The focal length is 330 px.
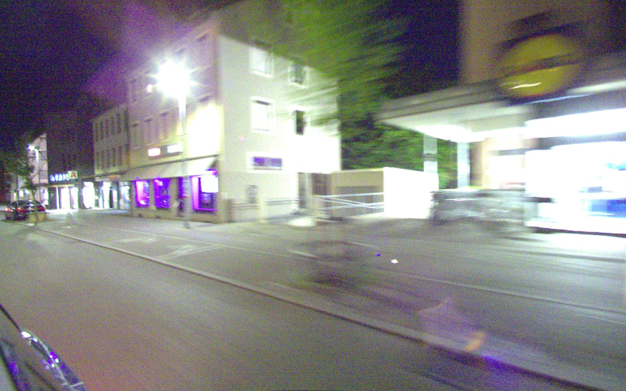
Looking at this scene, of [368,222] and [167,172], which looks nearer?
[368,222]

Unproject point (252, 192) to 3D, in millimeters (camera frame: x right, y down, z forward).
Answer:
(-2665, -87, 15693)

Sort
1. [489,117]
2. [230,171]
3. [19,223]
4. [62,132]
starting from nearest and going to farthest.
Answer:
[489,117], [230,171], [19,223], [62,132]

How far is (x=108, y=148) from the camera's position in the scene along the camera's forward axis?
109 ft

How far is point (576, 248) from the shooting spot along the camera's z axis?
6596 mm

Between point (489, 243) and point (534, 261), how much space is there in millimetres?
1691

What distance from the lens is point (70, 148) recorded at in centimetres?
3722

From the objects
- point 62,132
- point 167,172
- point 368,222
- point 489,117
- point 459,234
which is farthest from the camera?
point 62,132

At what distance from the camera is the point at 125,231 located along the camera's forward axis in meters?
14.2

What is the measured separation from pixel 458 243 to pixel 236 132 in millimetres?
10772

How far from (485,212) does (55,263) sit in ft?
39.7

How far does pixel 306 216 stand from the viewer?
1705 centimetres

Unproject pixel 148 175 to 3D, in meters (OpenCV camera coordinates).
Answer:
(-9.07, -1.03, 18.52)

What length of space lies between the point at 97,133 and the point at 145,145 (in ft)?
66.5

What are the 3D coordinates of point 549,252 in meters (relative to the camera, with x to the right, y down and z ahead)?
(4.75, 1.10, 6.40)

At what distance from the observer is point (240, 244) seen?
922 cm

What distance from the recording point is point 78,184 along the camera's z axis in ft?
116

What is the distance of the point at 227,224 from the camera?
14.4 metres

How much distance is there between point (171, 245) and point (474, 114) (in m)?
9.62

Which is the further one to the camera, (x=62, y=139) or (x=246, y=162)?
(x=62, y=139)

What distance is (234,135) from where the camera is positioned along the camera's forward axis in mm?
14978

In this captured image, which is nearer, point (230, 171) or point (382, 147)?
point (230, 171)

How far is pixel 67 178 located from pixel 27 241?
3167 cm
